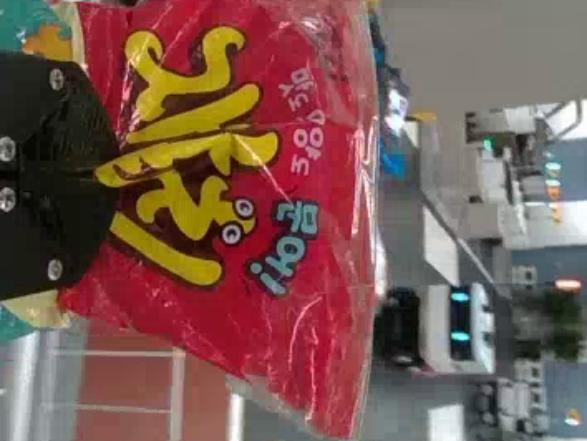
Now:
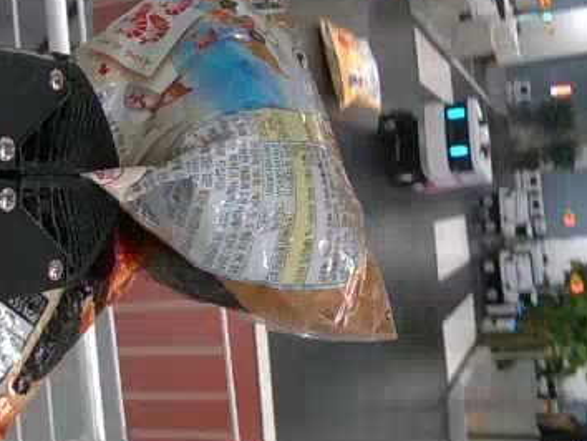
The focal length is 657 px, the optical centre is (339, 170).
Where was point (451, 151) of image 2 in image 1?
[453, 335]
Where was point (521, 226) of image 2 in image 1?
[520, 421]
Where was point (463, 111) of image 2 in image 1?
[467, 296]
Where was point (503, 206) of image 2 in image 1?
[502, 397]
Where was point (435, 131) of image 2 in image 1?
[437, 313]
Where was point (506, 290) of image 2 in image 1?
out of view
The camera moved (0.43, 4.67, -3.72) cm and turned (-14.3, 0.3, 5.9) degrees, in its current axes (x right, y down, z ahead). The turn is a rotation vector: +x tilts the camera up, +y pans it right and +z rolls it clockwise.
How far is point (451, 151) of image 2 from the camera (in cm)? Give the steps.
Same point in image 1: (453, 335)
Lens distortion: small
With the camera's turn undone = (453, 335) rotated by (14.3, -0.3, -5.9) degrees = (454, 156)
Disparity in y = 156 − 151 = 5 px, too small to triangulate
Depth by eye ≈ 446.1 cm
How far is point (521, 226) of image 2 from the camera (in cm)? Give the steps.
Same point in image 1: (520, 421)
Lens distortion: small
With the camera's turn undone = (520, 421) rotated by (14.3, -0.3, -5.9) degrees = (521, 228)
Disparity in y = 228 − 226 = 2 px, too small to triangulate
Depth by eye ≈ 766.0 cm
